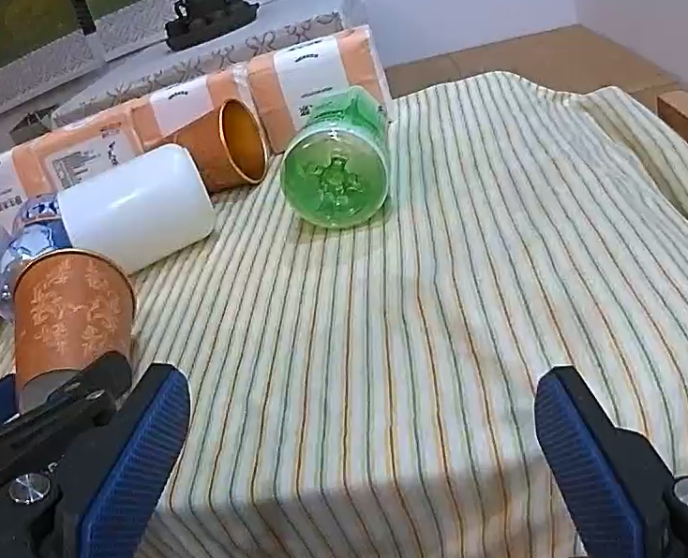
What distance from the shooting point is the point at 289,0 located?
1.46 meters

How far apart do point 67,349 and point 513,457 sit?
0.628 feet

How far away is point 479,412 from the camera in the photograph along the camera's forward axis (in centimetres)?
21.2

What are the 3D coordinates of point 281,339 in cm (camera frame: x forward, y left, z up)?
(28.8, 3.1, -3.0)

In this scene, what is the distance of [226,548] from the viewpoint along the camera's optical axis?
0.23m

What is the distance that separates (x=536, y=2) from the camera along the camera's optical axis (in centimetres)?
163.6

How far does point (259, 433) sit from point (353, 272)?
0.372ft

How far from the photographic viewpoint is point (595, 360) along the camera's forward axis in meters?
0.21

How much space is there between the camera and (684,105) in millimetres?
404

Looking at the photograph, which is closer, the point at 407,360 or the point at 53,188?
the point at 407,360

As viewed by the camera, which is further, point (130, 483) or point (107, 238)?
point (107, 238)

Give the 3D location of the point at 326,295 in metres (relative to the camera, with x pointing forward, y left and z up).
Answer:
(0.306, 0.009, -0.009)

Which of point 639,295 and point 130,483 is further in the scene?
point 639,295

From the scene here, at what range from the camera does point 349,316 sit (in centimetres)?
28.5

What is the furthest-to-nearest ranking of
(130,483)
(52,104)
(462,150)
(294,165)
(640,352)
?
(52,104) > (462,150) > (294,165) > (640,352) > (130,483)

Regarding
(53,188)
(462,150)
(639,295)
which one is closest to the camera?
(639,295)

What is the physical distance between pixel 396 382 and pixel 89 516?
0.576 ft

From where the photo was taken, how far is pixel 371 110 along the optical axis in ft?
1.28

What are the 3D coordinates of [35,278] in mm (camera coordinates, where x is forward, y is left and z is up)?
(268, 159, -3)

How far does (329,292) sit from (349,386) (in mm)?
74

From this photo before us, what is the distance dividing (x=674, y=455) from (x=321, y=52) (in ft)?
1.31

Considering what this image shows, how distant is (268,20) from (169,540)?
4.152ft

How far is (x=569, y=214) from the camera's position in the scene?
29.2cm
